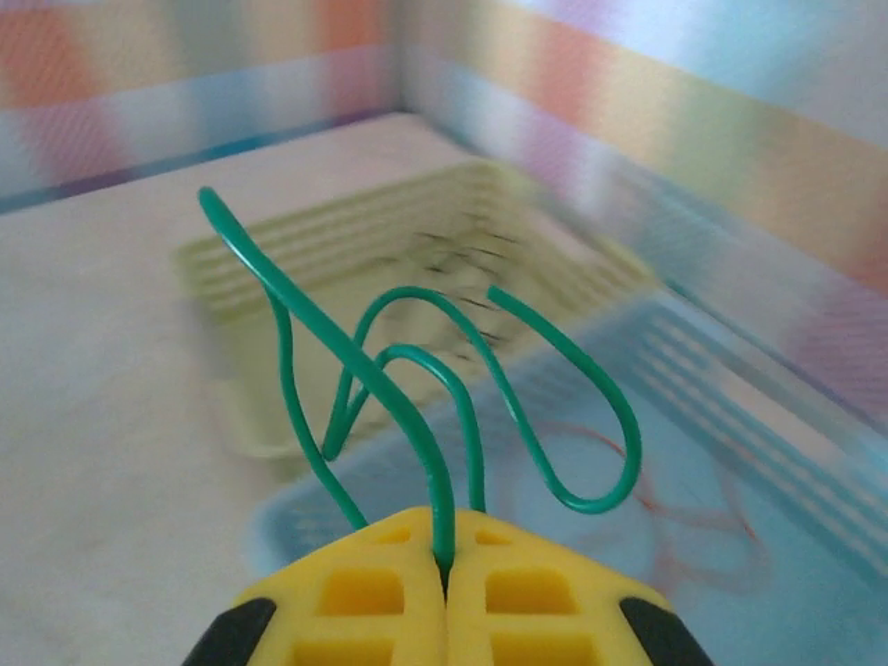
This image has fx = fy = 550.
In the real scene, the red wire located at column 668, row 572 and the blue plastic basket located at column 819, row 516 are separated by 9.9 cm, point to point.
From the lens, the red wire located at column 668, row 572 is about 31.3 cm away.
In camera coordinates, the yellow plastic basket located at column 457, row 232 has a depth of 52.2 cm.
